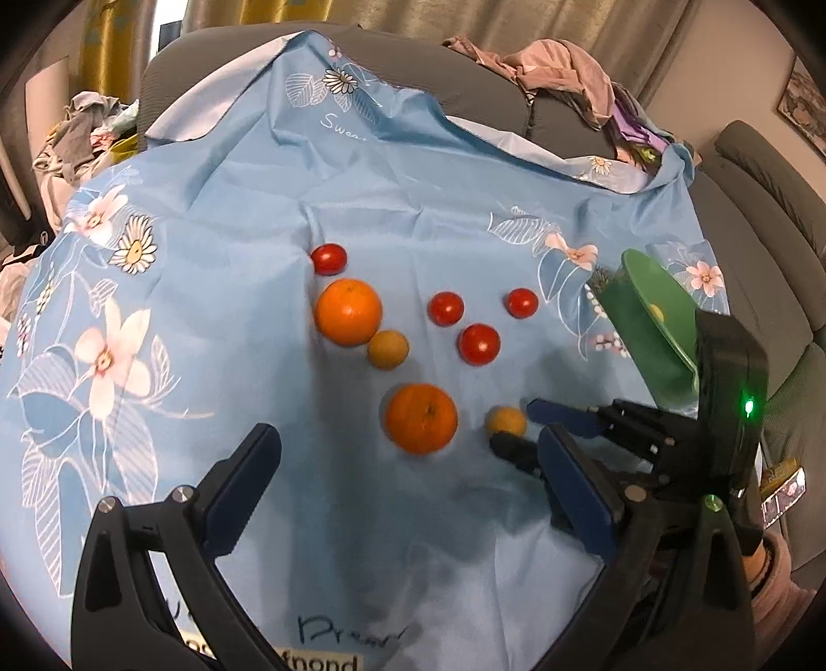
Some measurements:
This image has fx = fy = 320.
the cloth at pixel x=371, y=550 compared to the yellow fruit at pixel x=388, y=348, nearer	the cloth
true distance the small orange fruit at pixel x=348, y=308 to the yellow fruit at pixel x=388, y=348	3.6 centimetres
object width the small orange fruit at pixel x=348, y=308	4.3 centimetres
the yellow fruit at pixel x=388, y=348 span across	2.7 centimetres
